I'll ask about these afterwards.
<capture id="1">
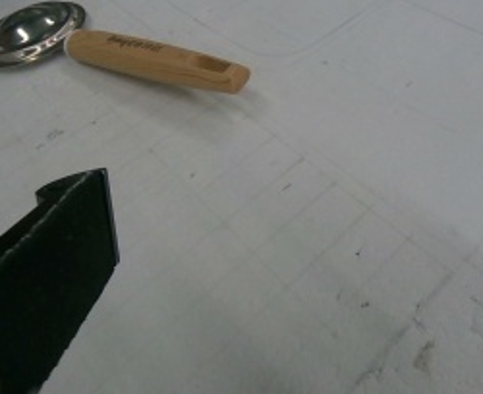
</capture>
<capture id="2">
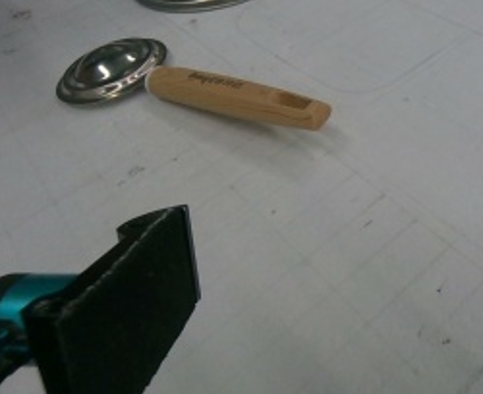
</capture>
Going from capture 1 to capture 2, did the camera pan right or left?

Left

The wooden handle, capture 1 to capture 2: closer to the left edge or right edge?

Right edge

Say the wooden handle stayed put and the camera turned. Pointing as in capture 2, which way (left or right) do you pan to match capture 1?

Right

